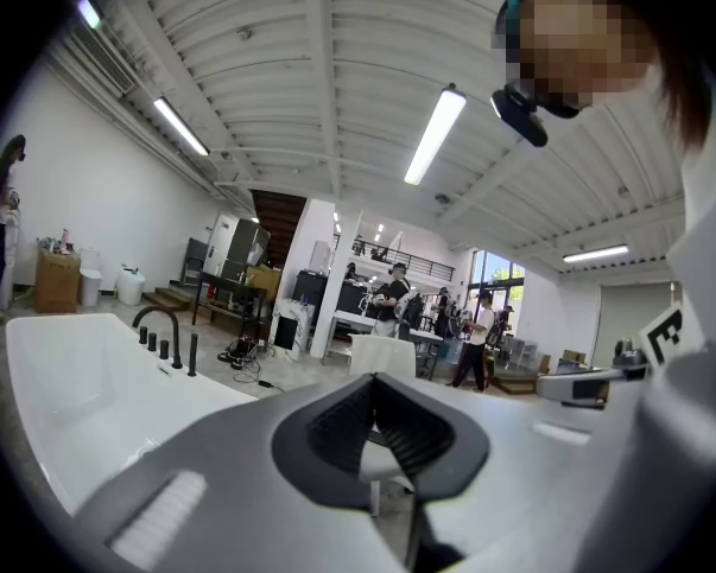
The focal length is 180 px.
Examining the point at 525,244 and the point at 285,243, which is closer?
the point at 525,244

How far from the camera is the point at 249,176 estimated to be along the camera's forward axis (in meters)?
2.611

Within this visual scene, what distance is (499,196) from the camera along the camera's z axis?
6.100 ft

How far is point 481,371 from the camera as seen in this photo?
237.6 centimetres

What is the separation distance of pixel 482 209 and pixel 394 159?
142.1 centimetres

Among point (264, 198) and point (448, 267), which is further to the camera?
point (448, 267)

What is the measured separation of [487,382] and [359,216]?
3.771m

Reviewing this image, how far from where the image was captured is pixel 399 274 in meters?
2.377

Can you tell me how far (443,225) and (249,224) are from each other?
11.610 feet

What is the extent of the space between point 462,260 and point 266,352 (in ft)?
20.227

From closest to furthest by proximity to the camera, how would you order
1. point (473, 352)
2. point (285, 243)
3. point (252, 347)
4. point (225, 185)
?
point (252, 347) → point (473, 352) → point (225, 185) → point (285, 243)

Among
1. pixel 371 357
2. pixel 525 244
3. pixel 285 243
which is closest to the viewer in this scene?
pixel 371 357

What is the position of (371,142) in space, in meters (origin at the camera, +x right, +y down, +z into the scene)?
(0.129, -1.688, 1.760)

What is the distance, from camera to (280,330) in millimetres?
2240

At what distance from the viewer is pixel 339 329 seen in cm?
297.7

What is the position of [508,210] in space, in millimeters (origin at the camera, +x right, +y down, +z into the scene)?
(2222, -1149, 2021)

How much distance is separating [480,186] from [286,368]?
10.729ft

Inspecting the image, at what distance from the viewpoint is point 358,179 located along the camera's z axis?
2545mm

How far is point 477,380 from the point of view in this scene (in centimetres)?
241.3

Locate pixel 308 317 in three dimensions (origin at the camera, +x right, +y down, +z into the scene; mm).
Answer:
(-687, 423, 2400)

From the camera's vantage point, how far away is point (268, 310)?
3019 millimetres

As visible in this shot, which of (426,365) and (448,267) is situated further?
(448,267)

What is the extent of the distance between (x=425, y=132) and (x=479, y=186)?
1111mm
